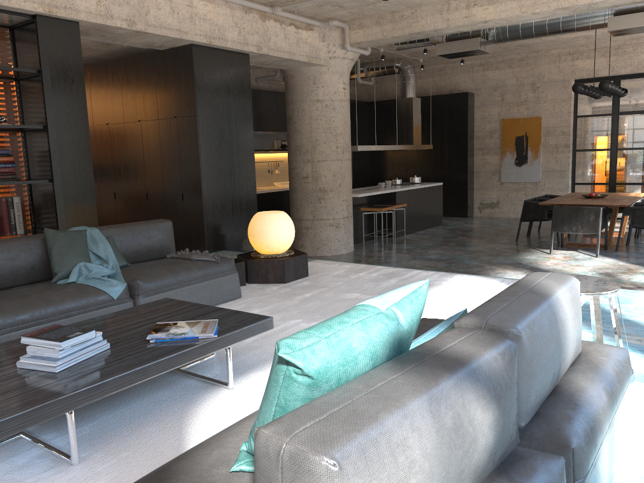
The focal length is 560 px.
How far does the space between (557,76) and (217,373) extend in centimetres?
1203

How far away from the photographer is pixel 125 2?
231 inches

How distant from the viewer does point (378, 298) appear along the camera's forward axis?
150 cm

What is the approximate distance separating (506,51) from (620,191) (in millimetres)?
3986

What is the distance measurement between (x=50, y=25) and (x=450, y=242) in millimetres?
7240

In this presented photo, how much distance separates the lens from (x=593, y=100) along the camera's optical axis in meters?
12.5

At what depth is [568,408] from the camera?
175cm

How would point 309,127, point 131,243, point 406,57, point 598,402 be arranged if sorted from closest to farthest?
point 598,402, point 131,243, point 309,127, point 406,57

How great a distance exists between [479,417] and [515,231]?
1062 cm

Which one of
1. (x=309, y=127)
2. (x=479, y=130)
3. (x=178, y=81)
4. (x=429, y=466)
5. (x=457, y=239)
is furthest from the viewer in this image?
(x=479, y=130)

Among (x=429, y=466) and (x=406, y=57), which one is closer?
(x=429, y=466)

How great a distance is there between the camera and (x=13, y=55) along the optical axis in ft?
18.6

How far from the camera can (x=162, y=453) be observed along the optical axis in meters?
2.28

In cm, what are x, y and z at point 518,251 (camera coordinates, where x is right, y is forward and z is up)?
(317, 912, -16)

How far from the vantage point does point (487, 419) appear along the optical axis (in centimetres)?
134

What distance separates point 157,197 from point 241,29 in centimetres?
245

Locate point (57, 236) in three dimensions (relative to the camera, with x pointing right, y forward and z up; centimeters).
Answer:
(-187, 399, 3)

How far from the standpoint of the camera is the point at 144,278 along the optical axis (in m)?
4.07

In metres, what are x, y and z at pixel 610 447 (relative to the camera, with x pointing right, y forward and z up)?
(0.99, 1.93, -0.71)

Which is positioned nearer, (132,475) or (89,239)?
(132,475)

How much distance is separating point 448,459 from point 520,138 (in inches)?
519

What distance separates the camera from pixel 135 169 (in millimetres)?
7766

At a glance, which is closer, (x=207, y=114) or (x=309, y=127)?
(x=207, y=114)
